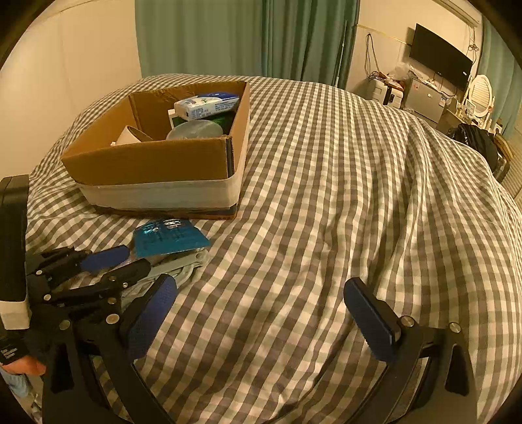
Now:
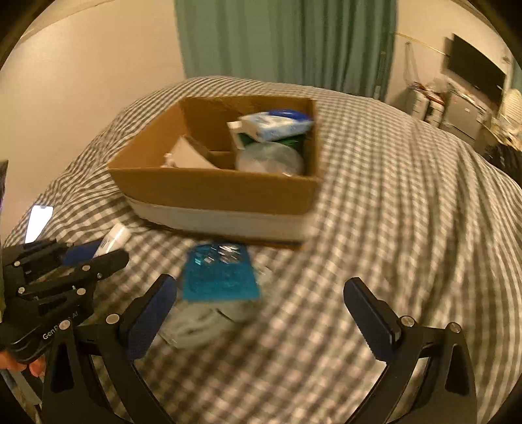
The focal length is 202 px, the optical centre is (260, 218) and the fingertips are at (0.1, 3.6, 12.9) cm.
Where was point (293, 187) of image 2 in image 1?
[207, 149]
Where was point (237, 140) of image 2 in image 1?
[172, 124]
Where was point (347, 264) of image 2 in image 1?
[280, 229]
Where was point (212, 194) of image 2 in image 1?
[142, 167]
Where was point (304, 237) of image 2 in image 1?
[235, 206]
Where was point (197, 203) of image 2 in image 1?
[132, 178]
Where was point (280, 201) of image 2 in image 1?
[198, 165]
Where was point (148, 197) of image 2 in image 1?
[93, 180]
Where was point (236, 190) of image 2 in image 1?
[160, 160]
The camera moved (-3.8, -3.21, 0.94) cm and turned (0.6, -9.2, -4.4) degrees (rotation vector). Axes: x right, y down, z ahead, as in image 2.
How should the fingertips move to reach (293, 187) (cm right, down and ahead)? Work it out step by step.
Match in image 1: (207, 149)
Lens distortion: too large to triangulate
Depth ~ 14.2 cm
Right of the camera = (x - centre x) * depth / focal length = (293 - 260) * 14.2 / 202 = 2.3 cm
Down from the camera = (y - centre y) * depth / focal length = (187 - 218) * 14.2 / 202 = -2.2 cm
Offset = (right, down, depth) - fingertips = (2.3, -2.2, 14.2) - (0.1, 3.6, 12.9) = (2.2, -5.8, 1.3) cm
Between the fingers? no
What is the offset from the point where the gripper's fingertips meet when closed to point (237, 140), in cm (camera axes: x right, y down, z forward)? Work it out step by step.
Match in image 1: (172, 124)
Lens distortion: too large to triangulate
Depth ~ 22.0 cm
Right of the camera ~ -2.8 cm
Down from the camera ~ -9.1 cm
Offset = (right, down, depth) - fingertips = (-2.8, -9.1, 22.0) - (0.1, 3.6, 12.9) = (-2.9, -12.7, 9.1) cm
Between the fingers? no
